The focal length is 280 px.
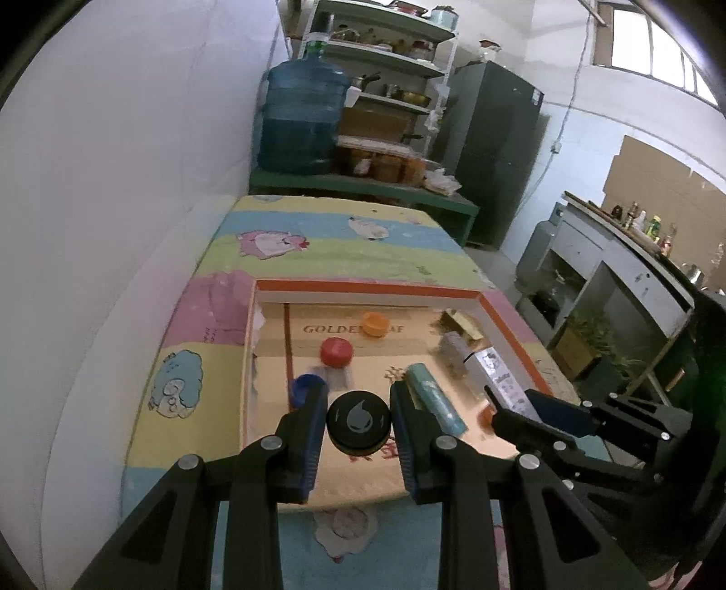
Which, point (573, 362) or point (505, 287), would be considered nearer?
point (573, 362)

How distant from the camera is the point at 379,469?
0.19 metres

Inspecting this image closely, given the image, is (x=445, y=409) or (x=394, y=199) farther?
(x=394, y=199)

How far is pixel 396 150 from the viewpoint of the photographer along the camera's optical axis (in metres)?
0.83

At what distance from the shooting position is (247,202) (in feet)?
1.86

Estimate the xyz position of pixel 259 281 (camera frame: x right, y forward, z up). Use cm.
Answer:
(-10.9, 28.8, 3.8)

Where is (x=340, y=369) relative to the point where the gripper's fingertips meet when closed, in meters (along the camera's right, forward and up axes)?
(-0.017, 0.122, -0.014)

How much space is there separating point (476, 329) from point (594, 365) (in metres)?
1.13

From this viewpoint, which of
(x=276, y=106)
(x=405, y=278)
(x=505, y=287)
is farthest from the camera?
(x=505, y=287)

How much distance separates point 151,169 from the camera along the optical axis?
17.7 cm

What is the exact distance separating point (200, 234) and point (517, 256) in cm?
234.3

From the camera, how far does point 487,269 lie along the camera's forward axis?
6.026ft

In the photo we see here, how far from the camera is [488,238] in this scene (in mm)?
2146

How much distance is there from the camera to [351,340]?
0.29 m

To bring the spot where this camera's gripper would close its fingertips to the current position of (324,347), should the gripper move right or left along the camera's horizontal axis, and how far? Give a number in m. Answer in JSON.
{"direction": "left", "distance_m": 0.032}

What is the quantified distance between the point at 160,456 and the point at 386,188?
900 mm

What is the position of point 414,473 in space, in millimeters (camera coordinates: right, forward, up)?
(15, 69, -44)

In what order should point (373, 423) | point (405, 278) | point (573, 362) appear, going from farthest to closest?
point (573, 362)
point (405, 278)
point (373, 423)

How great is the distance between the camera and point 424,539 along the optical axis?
0.490 feet

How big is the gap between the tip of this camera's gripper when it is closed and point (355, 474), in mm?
98

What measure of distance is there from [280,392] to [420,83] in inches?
94.61

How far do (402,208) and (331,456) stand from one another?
2.178 feet

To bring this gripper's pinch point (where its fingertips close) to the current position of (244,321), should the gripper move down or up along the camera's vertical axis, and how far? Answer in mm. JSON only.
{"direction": "up", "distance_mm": 30}

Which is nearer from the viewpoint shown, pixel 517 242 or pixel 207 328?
pixel 207 328

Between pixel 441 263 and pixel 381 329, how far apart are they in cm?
25.7

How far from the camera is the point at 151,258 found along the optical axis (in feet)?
0.70

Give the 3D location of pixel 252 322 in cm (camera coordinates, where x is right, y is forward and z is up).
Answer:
(-10.6, 26.3, -0.5)
